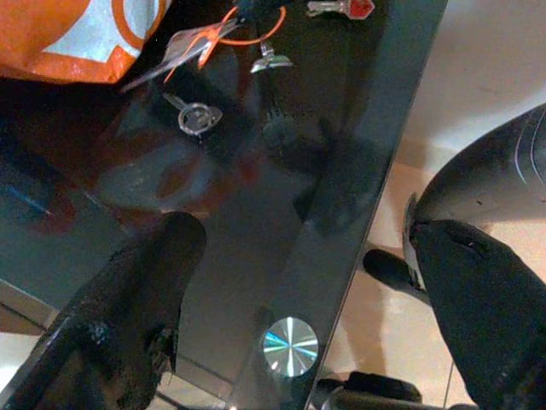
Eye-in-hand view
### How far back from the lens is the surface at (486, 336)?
Approximately 69 millimeters

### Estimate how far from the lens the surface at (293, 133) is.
Approximately 234 millimeters

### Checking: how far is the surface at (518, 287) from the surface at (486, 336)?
Approximately 12 millimeters

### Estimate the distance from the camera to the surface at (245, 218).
Approximately 217 millimeters

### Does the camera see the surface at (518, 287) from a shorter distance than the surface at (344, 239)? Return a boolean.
True

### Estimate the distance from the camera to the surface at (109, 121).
Approximately 252 millimeters

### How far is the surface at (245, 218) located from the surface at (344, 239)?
Approximately 63 millimeters

